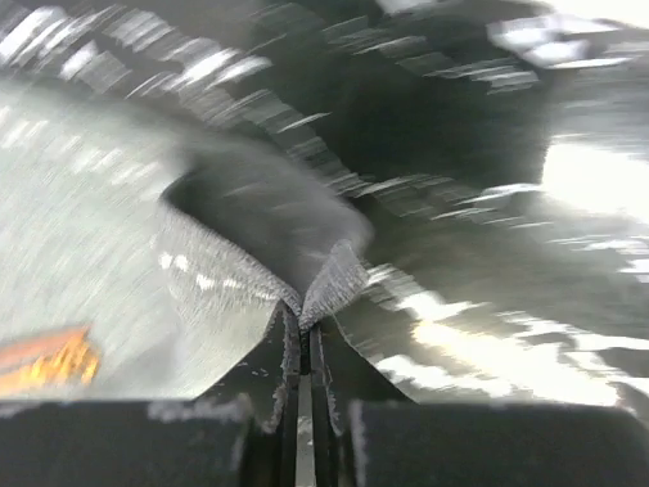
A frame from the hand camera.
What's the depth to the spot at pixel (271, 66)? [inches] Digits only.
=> 8
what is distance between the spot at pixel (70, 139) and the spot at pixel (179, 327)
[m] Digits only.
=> 0.11
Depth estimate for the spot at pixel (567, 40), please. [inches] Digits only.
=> 7
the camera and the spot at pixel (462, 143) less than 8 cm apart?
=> no
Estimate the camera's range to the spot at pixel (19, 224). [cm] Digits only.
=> 28
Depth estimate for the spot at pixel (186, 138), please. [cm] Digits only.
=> 23
